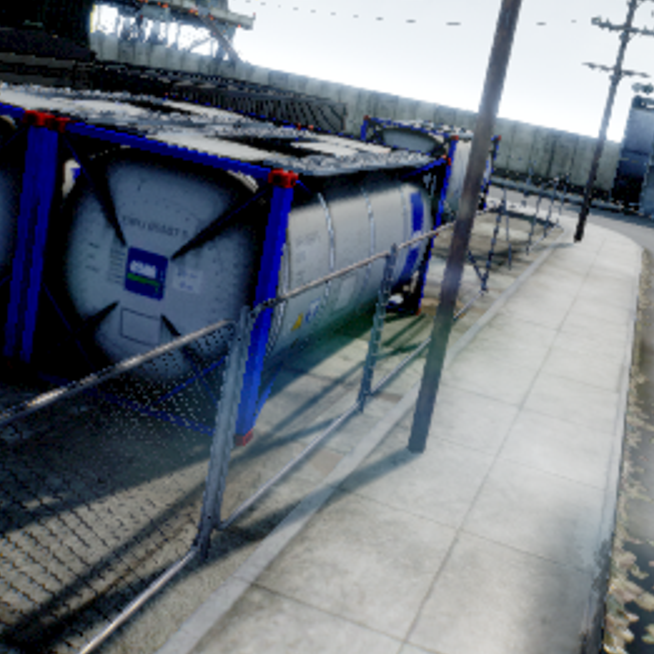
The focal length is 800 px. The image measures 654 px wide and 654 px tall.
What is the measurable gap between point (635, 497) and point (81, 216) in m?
7.38

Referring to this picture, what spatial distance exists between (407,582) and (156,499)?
2440 mm

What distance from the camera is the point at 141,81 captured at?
811 inches

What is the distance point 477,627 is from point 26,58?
13.6 m

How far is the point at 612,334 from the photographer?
1619 centimetres

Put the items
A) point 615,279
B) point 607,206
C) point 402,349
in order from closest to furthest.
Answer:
point 402,349, point 615,279, point 607,206

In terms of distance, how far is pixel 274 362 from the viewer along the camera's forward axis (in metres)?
9.93

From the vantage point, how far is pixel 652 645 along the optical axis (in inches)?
283

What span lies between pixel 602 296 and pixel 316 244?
12003mm

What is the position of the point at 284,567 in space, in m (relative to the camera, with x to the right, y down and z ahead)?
(-0.31, 1.99, 7.20)

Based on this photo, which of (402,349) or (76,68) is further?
(76,68)

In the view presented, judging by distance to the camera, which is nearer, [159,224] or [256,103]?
[159,224]

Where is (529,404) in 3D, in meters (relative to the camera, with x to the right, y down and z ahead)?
(3.01, 1.10, 11.67)

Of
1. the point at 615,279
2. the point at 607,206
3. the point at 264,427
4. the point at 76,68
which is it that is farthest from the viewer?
the point at 607,206

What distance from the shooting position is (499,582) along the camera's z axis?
7409 mm

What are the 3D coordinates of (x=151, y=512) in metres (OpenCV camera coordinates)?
(-1.51, 1.60, 7.72)

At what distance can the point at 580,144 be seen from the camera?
141 ft

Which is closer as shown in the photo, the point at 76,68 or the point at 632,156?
the point at 76,68

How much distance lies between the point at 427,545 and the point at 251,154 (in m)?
4.96

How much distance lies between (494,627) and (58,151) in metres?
6.71

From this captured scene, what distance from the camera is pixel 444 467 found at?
939 centimetres

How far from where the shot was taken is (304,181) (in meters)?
9.98

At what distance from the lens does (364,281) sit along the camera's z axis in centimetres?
1172
